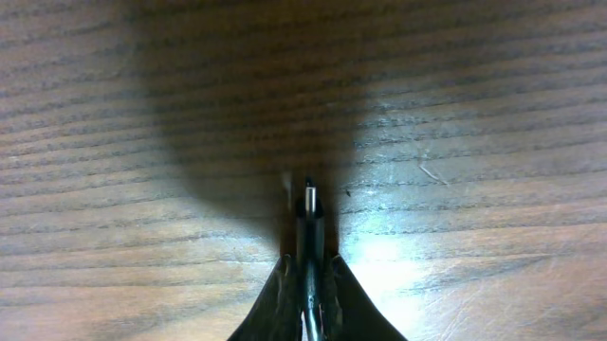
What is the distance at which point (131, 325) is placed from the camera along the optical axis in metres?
0.119

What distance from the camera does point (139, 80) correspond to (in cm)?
6.3

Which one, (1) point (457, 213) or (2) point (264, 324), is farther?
(1) point (457, 213)

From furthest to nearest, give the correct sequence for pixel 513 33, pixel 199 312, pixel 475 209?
pixel 199 312, pixel 475 209, pixel 513 33

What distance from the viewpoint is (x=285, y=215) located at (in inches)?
3.29

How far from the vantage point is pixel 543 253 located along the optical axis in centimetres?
9.1

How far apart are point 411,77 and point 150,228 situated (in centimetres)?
7.9

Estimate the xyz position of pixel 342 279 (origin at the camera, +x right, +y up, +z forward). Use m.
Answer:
(0.010, -0.027, 0.075)

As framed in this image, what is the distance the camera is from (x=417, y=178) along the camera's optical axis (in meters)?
0.075

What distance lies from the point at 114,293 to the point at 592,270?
0.156 metres

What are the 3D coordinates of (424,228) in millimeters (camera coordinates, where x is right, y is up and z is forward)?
(34, -17, 85)

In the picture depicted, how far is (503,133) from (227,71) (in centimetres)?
6.1

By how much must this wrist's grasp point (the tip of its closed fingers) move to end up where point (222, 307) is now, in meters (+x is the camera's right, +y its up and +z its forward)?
(-0.028, -0.015, 0.015)

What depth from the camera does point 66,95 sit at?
0.211 feet

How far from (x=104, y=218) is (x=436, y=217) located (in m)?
0.092

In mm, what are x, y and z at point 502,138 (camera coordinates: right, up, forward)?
(45, 7, 68)

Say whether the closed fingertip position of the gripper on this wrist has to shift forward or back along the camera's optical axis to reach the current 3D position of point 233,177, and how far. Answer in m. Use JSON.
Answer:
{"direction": "back", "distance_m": 0.018}

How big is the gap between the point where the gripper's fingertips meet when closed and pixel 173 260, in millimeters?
40

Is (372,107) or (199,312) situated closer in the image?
(372,107)

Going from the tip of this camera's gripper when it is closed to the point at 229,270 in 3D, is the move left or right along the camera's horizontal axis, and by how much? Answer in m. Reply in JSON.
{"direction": "left", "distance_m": 0.022}

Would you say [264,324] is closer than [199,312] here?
Yes

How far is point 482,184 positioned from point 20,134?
0.362ft

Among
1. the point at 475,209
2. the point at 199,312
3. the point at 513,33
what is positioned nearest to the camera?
the point at 513,33

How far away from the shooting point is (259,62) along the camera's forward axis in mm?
60

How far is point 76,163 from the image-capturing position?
0.074m

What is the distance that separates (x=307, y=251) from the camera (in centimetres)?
8.6
